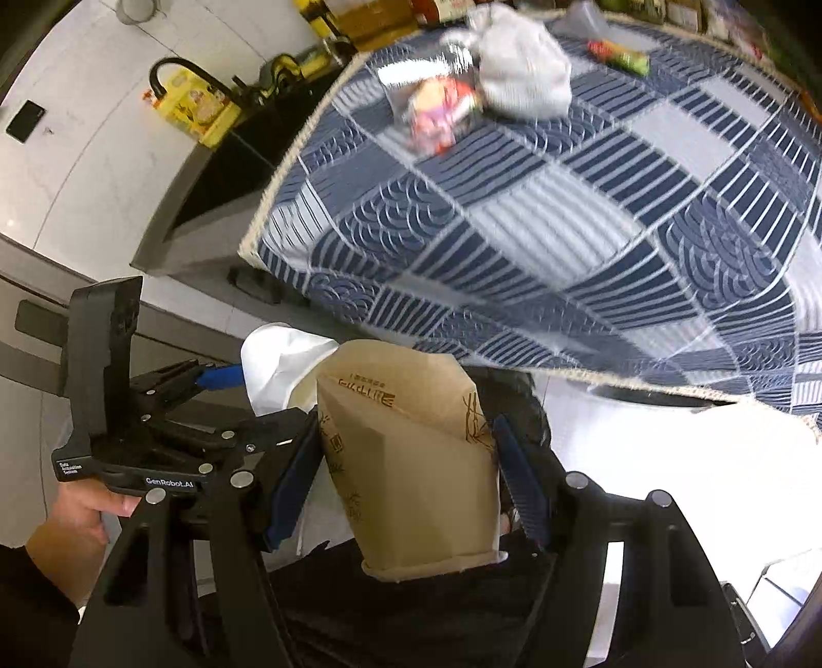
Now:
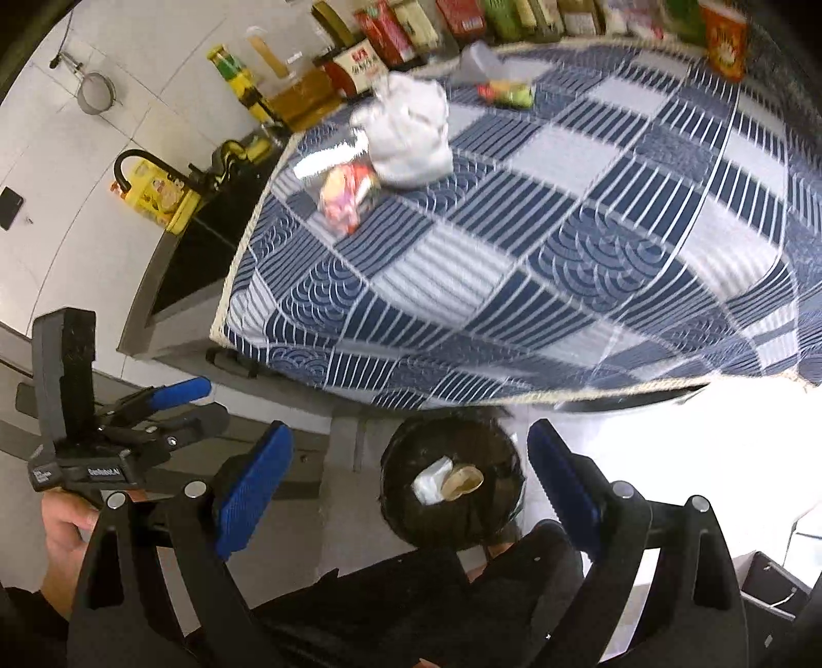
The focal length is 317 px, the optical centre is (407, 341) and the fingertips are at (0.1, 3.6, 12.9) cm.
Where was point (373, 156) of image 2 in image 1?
[485, 74]
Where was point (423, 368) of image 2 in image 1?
[478, 322]
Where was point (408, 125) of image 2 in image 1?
[537, 50]
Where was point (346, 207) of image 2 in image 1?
[439, 123]
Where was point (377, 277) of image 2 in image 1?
[475, 208]
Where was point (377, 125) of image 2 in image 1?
[499, 41]
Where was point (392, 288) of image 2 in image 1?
[495, 223]
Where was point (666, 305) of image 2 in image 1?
[758, 321]
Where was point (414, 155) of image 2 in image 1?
[534, 83]
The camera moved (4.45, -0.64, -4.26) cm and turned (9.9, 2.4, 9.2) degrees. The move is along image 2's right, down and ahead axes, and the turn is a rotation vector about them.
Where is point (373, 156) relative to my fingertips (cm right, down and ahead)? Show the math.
Match in image 1: (485, 74)
Lens distortion: too large to triangulate
Estimated depth ≈ 21.8 cm
Right of the camera ≈ -2.7 cm
Down from the camera ≈ -14.5 cm
From the fingertips = (right, down, depth) - fingertips = (-2.7, -14.5, 21.8) - (0.1, 3.6, 12.9) = (-2.8, -18.1, 8.9) cm
If I closed now, would that point be between the fingertips? no
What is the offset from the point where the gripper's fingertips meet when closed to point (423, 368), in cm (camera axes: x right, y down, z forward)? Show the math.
Match in image 1: (478, 322)
Lens distortion: small
Corrected for the turn = (478, 322) rotated by (-9.9, -2.4, -9.2) degrees = (465, 367)
Parallax in x = 465 - 423 = 42 px
Pixels from centre = 465 - 407 = 58 px
Depth = (focal length × move right - pixels from centre × move ahead) / parallax = (317 × 4.45 - 58 × (-4.26)) / 42 = (1410.65 - (-247.08)) / 42 = 1657.73 / 42 = 39.5 cm
Right of the camera = (x - centre x) × depth / focal length = (423 - 407) × 39.5 / 317 = 2.0 cm
Down from the camera = (y - centre y) × depth / focal length = (368 - 341) × 39.5 / 317 = 3.4 cm
From the fingertips = (right, down, depth) - fingertips = (2.0, 3.4, 39.5) - (0.1, 3.6, 12.9) = (1.9, -0.2, 26.6) cm
If I closed now, would that point be between the fingertips? no
